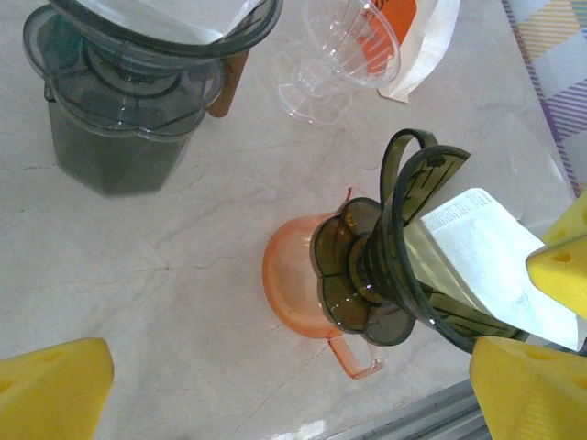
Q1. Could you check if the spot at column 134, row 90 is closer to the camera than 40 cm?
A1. yes

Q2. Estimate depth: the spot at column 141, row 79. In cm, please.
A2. 18.6

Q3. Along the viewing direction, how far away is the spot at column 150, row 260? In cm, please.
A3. 26.1

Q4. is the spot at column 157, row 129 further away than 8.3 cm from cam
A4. yes

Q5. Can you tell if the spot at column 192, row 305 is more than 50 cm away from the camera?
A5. no

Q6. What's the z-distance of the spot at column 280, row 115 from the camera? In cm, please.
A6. 35.6

